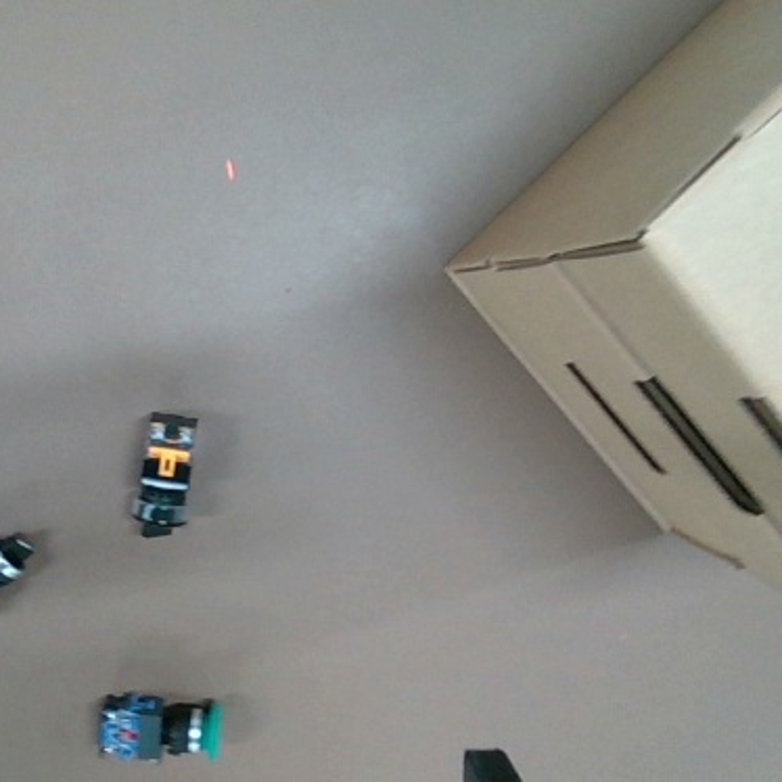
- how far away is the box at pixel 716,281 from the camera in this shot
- 0.271 m
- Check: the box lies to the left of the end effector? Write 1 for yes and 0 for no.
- 0
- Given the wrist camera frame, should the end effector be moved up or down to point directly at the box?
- up
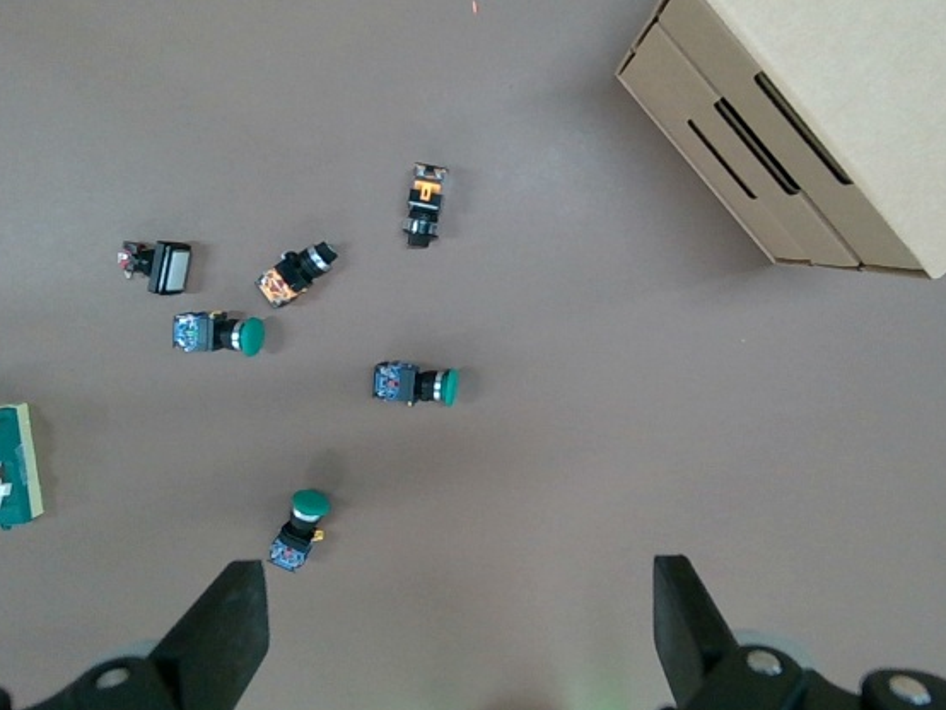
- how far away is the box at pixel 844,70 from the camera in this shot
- 0.383 m
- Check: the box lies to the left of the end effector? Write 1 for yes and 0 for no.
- 0
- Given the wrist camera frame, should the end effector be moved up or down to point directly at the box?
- up
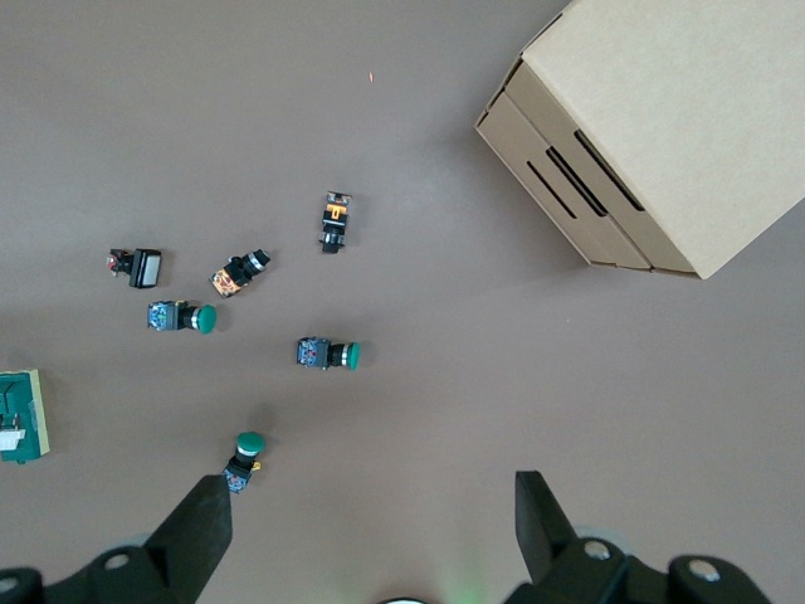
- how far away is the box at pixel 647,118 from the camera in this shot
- 0.390 m
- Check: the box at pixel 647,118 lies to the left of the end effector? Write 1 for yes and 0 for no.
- 0
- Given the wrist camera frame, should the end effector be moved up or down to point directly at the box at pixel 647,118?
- up
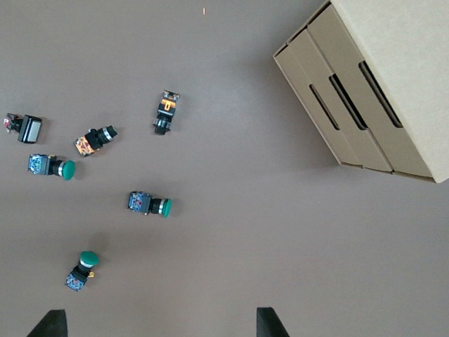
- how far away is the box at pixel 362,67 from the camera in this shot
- 0.363 m
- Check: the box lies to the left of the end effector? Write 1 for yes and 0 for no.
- 0
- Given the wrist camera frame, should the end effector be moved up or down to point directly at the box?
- up
